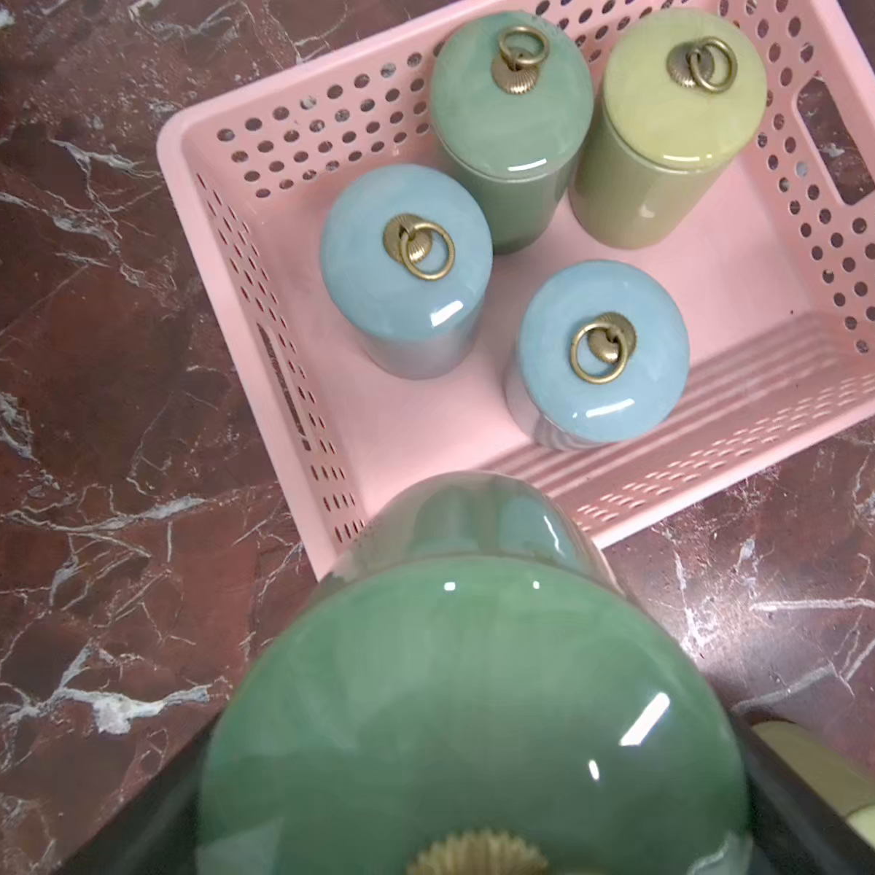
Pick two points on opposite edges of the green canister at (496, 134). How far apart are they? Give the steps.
Actual span ≈ 7.5 cm
Endpoints: (444, 152), (592, 102)
Span in the image = √((592 - 444)² + (152 - 102)²) = 156 px
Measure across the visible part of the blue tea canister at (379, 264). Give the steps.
Actual span ≈ 7.6 cm
Endpoints: (320, 250), (485, 289)
Span in the image = √((485 - 320)² + (289 - 250)²) = 170 px
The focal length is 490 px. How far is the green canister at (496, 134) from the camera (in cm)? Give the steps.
Depth = focal length · actual span / span in the image = 490 · 7.5 / 156 = 23.6 cm
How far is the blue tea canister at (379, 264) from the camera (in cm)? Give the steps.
Depth = focal length · actual span / span in the image = 490 · 7.6 / 170 = 21.9 cm
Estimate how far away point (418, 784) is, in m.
0.062
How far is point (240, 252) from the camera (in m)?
0.261
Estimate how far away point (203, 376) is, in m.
0.305
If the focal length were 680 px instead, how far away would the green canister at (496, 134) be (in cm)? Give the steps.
Depth = focal length · actual span / span in the image = 680 · 7.5 / 156 = 32.7 cm
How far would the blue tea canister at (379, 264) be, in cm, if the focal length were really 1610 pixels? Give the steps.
Depth = focal length · actual span / span in the image = 1610 · 7.6 / 170 = 72.0 cm
